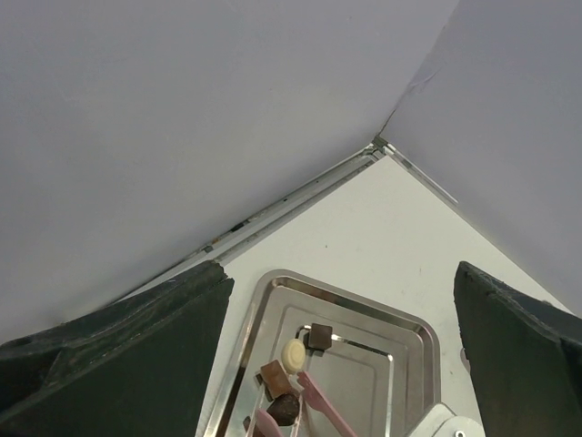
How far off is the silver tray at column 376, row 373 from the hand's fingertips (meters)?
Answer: Distance is 0.377 meters.
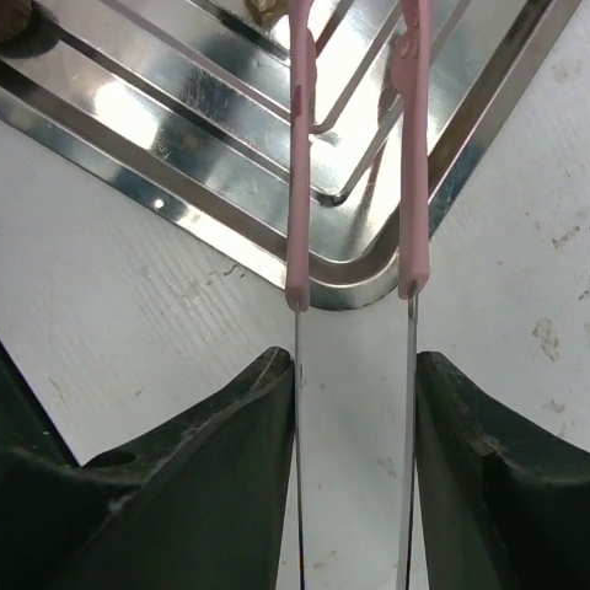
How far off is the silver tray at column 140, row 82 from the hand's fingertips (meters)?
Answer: Distance is 0.167 meters.
